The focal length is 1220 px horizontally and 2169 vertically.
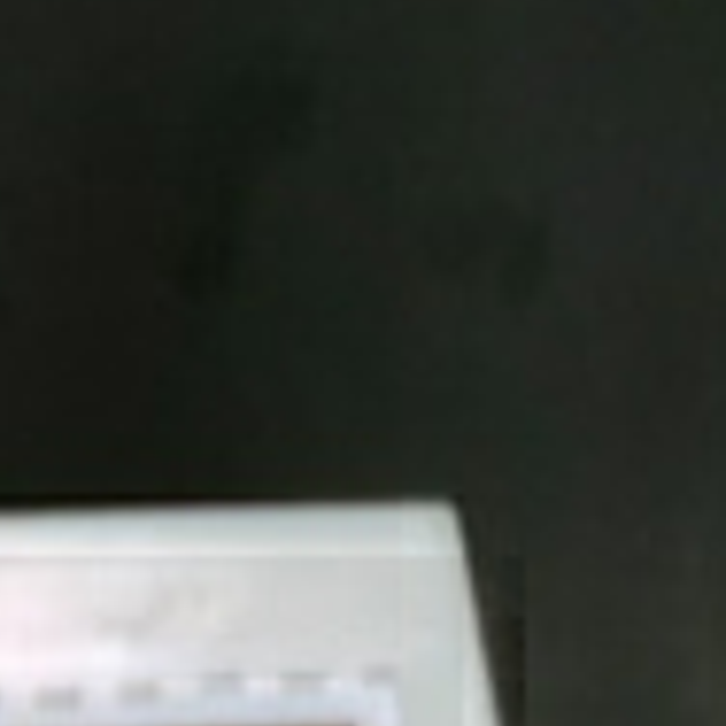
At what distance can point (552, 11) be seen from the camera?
13.2 centimetres

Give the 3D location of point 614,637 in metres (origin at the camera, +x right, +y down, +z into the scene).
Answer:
(0.030, 0.018, 0.146)

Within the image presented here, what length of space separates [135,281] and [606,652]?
61mm

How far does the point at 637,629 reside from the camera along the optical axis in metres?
0.146

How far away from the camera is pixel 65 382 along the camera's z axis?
0.136m

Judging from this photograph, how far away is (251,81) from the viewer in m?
0.131

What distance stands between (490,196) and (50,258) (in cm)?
4.9

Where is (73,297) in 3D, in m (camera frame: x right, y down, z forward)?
(-0.032, -0.004, 0.134)

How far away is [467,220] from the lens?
13.6cm

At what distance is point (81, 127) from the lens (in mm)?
131

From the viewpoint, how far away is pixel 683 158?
0.447 feet

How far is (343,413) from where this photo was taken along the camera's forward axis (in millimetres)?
139

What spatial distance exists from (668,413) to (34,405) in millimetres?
72

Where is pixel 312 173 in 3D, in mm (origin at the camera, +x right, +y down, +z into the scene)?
(-6, -12, 134)

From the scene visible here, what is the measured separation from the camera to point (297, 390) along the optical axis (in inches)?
5.43

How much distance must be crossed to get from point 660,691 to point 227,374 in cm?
5.6

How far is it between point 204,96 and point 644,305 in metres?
0.051

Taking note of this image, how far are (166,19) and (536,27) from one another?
0.130ft
